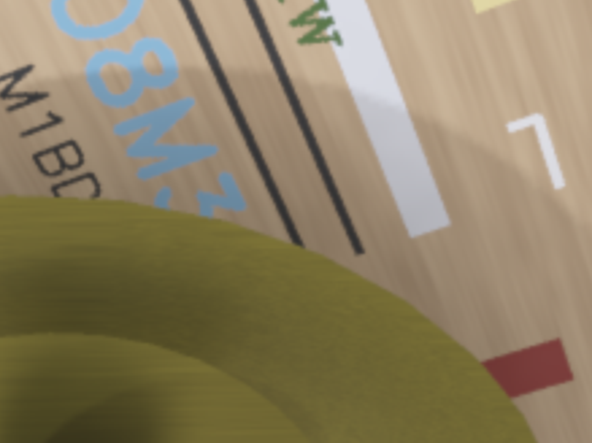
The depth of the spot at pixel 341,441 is 9 in.
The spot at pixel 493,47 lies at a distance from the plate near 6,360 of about 4 in.
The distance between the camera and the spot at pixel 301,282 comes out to 8 in.
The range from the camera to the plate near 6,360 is 9 in.
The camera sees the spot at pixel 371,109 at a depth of 8 in.
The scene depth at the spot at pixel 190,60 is 8 in.
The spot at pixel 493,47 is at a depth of 8 in.
